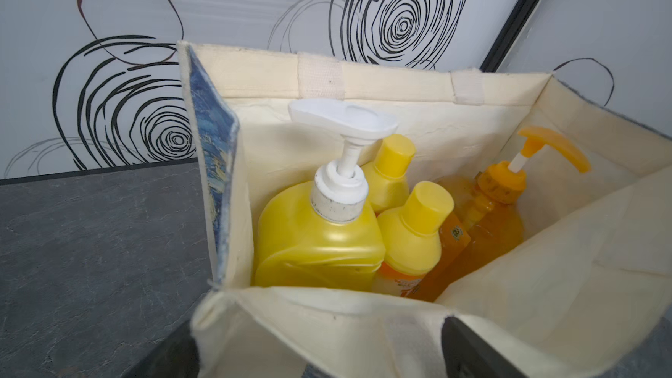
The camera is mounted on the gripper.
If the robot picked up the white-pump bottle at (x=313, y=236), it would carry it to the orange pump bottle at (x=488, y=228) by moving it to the right in the frame.
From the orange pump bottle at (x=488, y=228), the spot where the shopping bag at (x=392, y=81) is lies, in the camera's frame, 10 cm left, 13 cm up and 2 cm back.
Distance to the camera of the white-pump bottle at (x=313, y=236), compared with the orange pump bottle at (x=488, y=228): closer.
